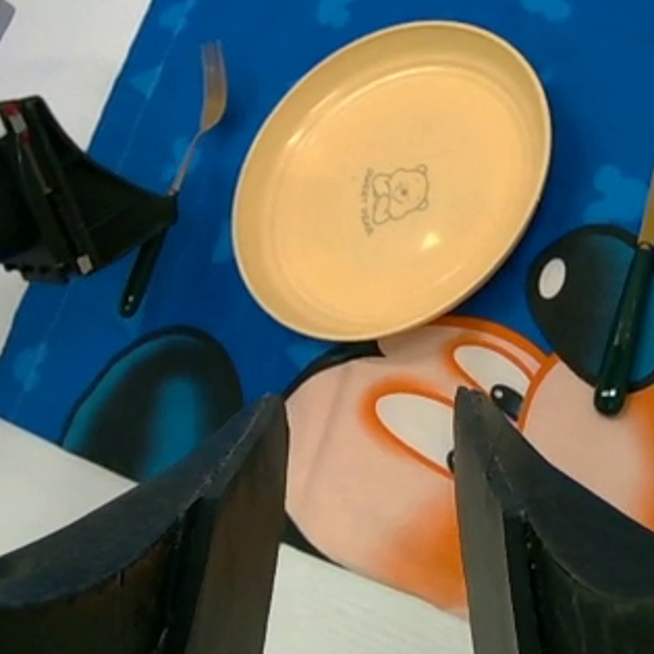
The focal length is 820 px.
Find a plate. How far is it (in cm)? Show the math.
Position in the image: (391, 177)
Opposite edges: (265, 308), (519, 54)
Size in the image = √((519 - 265)² + (308 - 54)²) = 359 px
Real size ≈ 19.8 cm
Depth = focal length × real size / size in the image = 820 × 19.8 / 359 = 45.2 cm
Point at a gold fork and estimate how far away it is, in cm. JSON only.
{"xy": [212, 52], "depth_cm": 58.7}
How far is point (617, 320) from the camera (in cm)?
39.0
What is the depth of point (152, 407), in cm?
51.3
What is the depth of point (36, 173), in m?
0.425
